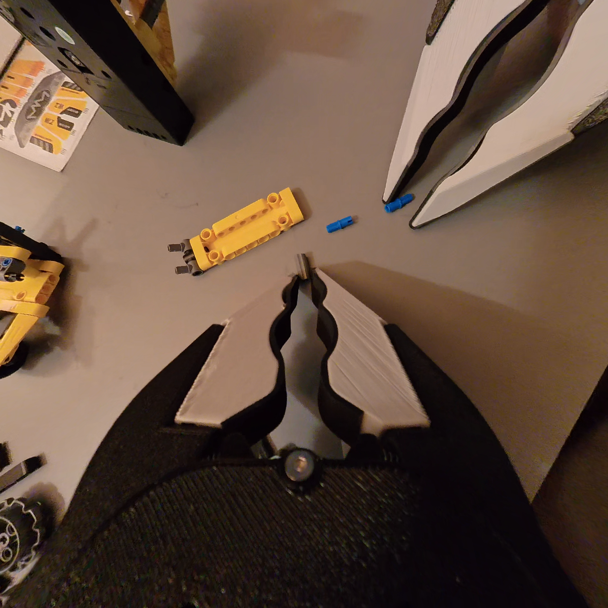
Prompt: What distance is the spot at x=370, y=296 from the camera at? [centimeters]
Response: Roughly 14.6 centimeters

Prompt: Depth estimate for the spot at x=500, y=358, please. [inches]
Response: Roughly 5.1 inches

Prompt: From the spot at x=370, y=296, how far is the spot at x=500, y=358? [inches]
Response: Roughly 2.8 inches

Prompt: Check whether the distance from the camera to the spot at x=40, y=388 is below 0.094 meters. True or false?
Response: False

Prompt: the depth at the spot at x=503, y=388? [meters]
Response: Roughly 0.126 meters

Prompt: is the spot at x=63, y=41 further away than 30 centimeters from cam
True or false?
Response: False

